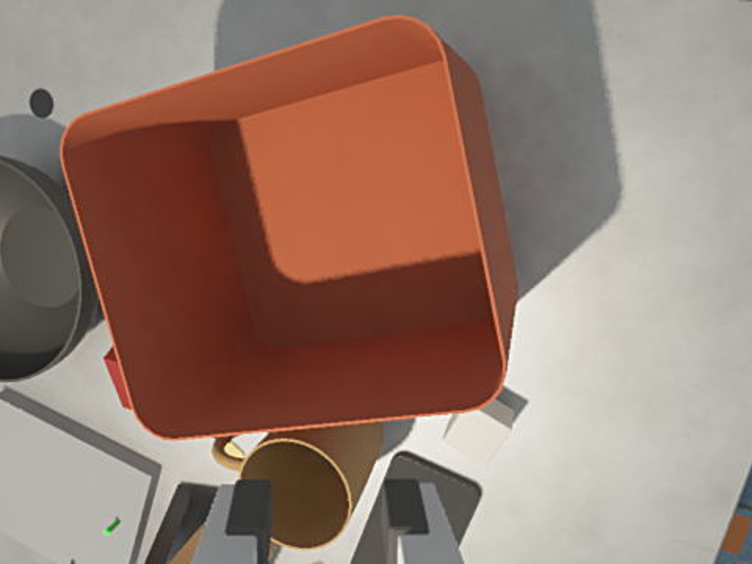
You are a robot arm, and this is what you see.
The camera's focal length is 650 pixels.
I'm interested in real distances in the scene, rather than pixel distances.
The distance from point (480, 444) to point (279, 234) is 22.4 centimeters.
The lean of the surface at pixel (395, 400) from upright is 0°.
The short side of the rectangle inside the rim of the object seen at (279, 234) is 19.1 centimeters.
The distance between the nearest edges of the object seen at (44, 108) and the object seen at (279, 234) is 15.5 centimeters.
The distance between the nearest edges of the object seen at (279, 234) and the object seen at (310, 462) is 3.4 centimeters.
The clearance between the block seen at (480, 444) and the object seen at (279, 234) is 5.0 centimeters.
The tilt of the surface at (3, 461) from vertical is 90°.
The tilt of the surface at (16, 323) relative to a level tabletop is 36°.
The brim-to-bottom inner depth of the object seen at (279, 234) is 17.7 centimeters.
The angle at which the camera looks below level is 72°.
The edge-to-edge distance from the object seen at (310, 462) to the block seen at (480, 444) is 5.3 centimeters.
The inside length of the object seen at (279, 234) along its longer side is 21.8 centimeters.
